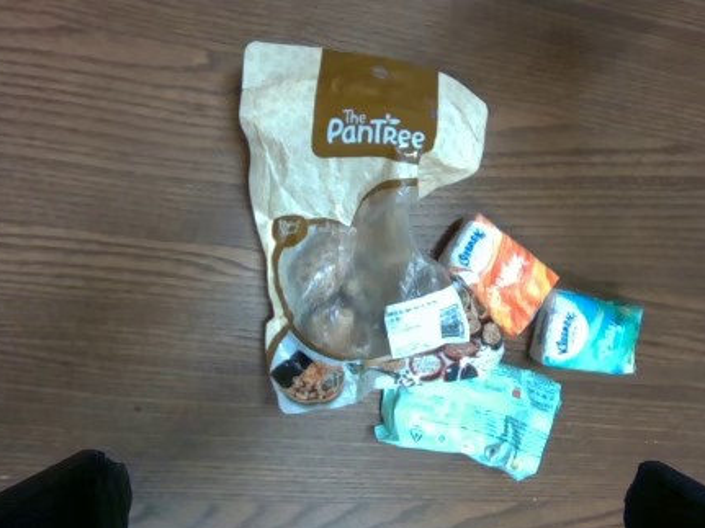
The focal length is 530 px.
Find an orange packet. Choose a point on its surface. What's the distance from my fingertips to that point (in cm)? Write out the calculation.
Where the fingertips would meet: at (366, 483), depth: about 9.5 cm
Orange packet: at (491, 262), depth: about 34.7 cm
Forward = object depth - fingertip depth = 34.7 - 9.5 = 25.2 cm
Right of the fingertips: about 7.9 cm
Down from the fingertips: about -5.6 cm
Straight-line distance = sqrt(forward^2 + right^2 + down^2) = sqrt(25.2^2 + 7.9^2 + (-5.6)^2) = 27.0 cm
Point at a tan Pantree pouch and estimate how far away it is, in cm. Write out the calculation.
Location: (363, 125)
Opposite edges: (357, 54), (393, 384)
Size in the image = sqrt((393 - 357)^2 + (384 - 54)^2) = 332 px
Real size: about 19.3 cm
Distance from the camera = focal length * real size / size in the image = 530 * 19.3 / 332 = 30.8 cm
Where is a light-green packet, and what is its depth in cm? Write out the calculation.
Location: (480, 417)
Opposite edges: (394, 389), (548, 432)
Size in the image = sqrt((548 - 394)^2 + (432 - 389)^2) = 160 px
Real size: about 10.5 cm
Distance from the camera = focal length * real size / size in the image = 530 * 10.5 / 160 = 34.8 cm
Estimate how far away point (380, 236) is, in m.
0.309
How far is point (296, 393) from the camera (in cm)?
32.0
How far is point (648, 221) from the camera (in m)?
0.413
